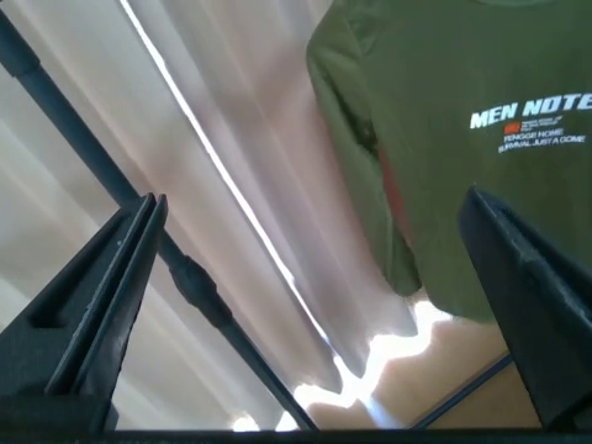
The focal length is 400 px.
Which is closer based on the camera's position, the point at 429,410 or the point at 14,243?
the point at 14,243

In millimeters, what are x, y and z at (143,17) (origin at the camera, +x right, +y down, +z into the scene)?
(-180, -242, 466)

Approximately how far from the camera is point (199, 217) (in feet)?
2.026

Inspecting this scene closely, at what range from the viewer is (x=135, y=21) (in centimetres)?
46.0

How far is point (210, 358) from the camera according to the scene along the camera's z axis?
76.7cm

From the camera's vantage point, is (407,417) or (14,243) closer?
(14,243)

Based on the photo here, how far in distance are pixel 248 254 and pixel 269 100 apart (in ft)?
0.856

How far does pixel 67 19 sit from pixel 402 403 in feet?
3.254

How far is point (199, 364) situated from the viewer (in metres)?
0.757

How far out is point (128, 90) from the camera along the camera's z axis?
49.1 centimetres

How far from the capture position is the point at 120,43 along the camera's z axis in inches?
18.23

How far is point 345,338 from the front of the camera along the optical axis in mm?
917

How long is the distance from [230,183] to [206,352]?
0.346 metres

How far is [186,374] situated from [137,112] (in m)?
0.490

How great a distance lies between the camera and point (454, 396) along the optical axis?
0.943 m

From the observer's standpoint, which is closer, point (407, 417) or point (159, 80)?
point (159, 80)

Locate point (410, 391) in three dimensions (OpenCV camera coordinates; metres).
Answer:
(0.277, 0.412, 0.982)

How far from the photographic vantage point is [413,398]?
96.7 centimetres

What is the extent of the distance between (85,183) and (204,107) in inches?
7.44

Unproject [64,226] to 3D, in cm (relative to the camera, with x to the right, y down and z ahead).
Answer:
(-31.4, 0.6, 53.3)

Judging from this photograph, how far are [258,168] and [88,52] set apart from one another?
0.271 meters
